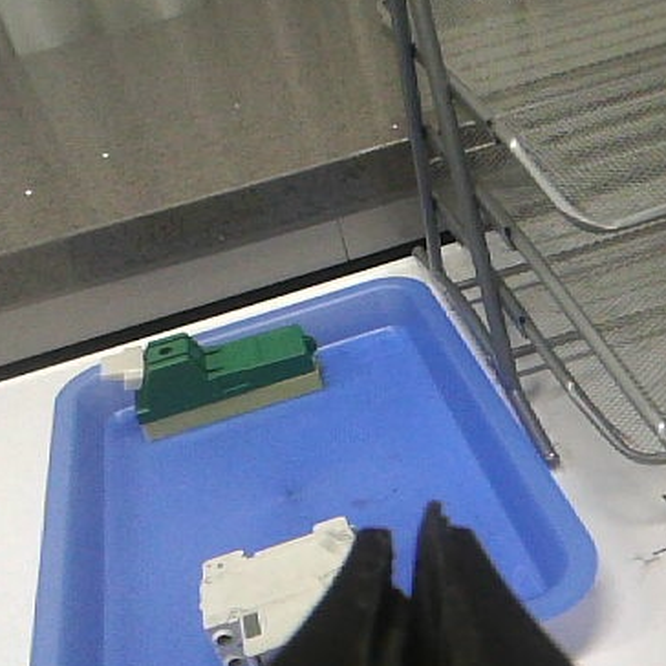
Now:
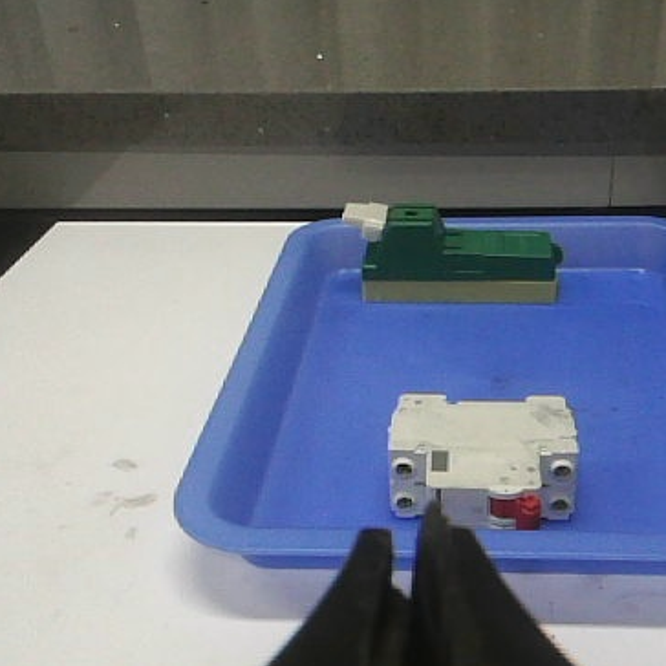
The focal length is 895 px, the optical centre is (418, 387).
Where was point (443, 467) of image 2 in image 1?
[256, 631]
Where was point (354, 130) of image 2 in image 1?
[86, 267]
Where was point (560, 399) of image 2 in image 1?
[342, 520]
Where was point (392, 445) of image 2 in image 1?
[207, 623]
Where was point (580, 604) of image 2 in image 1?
out of view
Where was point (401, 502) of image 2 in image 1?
[232, 663]
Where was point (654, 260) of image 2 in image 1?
[397, 316]
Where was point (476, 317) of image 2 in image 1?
[256, 426]
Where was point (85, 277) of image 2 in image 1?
out of view
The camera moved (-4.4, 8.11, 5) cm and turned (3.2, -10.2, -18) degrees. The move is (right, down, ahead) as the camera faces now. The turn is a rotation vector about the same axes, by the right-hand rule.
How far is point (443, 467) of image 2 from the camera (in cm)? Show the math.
Same point in image 1: (256, 631)
Lens distortion: small
Without the rotation = (256, 631) rotated by (-3.2, 10.2, 18) degrees = (339, 641)
Shift in y = 641 - 467 = 174 px
Pixels from centre = 641 - 387 = 254 px
Depth = (focal length * move down - pixels from centre * move ahead) / shift = (895 * 8.11 - 254 * 5) / 174 = (7258.45 - 1270) / 174 = 5988.45 / 174 = 34.4 cm
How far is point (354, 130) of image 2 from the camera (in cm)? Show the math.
Same point in image 1: (86, 267)
Lens distortion: small
Without the rotation = (86, 267) rotated by (-3.2, 10.2, 18) degrees = (299, 254)
Shift in y = 254 - 130 = 124 px
Pixels from centre = 254 - 387 = -133 px
Depth = (focal length * move down - pixels from centre * move ahead) / shift = (895 * 8.11 - (-133) * 5) / 124 = (7258.45 - (-665)) / 124 = 7923.45 / 124 = 63.9 cm
